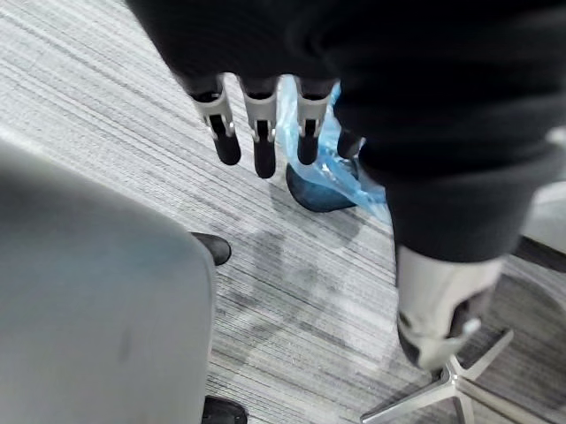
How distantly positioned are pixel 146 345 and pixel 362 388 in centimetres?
58.1

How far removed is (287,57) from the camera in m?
0.067

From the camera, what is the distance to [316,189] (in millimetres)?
540

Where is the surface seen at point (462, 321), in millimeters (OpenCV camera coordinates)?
(44, 26, 69)

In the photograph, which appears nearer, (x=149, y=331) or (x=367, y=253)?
(x=149, y=331)

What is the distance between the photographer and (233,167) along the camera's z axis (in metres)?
0.559

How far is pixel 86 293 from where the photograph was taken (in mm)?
120

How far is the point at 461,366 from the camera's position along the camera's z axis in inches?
25.00

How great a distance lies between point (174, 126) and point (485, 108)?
23.21 inches

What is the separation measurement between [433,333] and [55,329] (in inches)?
5.48

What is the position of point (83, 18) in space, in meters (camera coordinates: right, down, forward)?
(-0.409, -0.397, 0.520)

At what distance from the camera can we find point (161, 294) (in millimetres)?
154

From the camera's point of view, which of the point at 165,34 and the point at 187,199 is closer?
the point at 165,34

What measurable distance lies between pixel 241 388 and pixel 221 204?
1.196 feet

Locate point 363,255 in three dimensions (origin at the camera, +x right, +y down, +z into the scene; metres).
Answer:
(0.165, 0.081, 0.613)

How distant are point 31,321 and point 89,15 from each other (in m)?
0.684

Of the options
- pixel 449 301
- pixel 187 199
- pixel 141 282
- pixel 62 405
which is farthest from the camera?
pixel 187 199

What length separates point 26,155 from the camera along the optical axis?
12.1cm

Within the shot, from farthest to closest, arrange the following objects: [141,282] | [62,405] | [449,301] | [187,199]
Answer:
[187,199] > [141,282] > [62,405] > [449,301]

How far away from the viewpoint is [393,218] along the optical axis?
0.063 m

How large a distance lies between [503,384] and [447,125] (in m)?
0.902

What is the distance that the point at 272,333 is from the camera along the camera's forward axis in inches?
21.59
